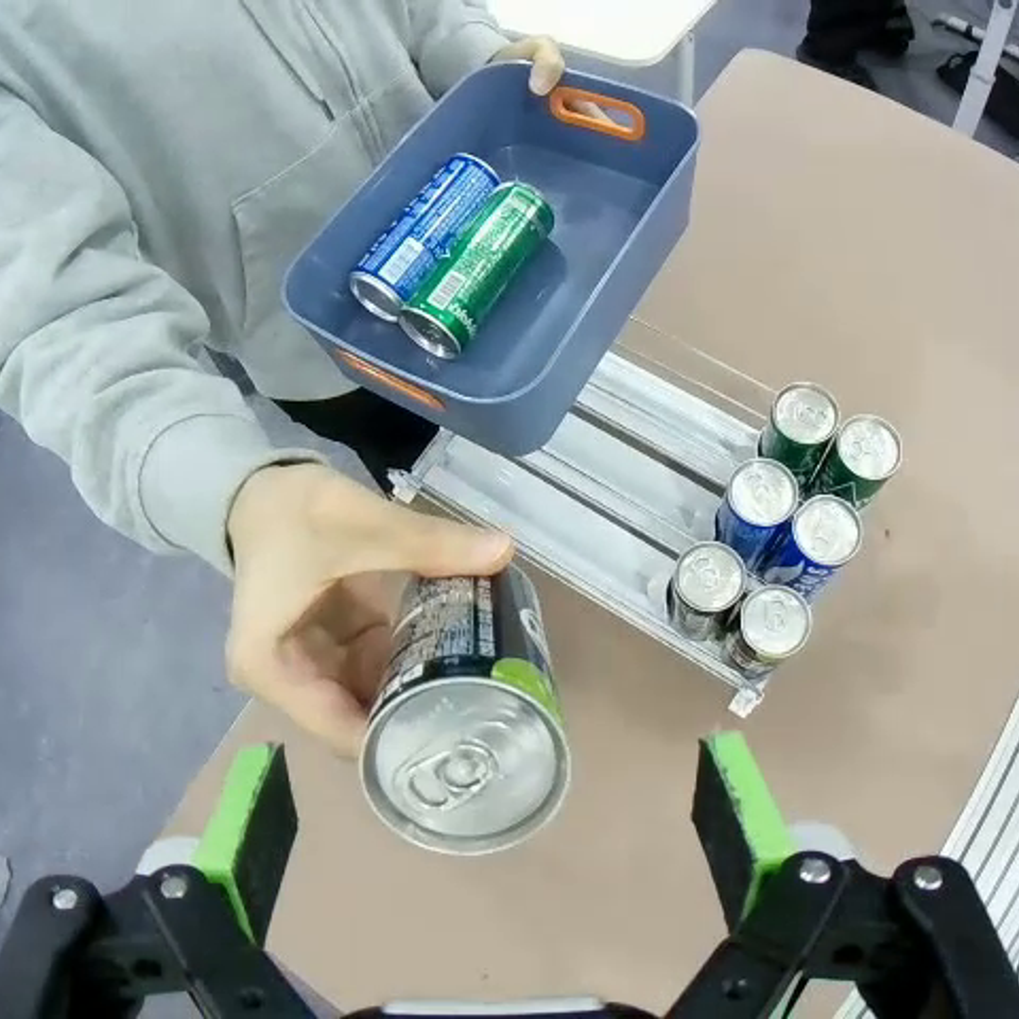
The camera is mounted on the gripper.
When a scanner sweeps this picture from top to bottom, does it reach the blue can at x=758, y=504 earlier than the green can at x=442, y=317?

no

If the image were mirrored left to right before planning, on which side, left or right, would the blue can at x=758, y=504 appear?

left

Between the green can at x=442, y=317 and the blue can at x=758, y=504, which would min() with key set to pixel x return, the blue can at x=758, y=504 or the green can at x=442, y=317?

the green can

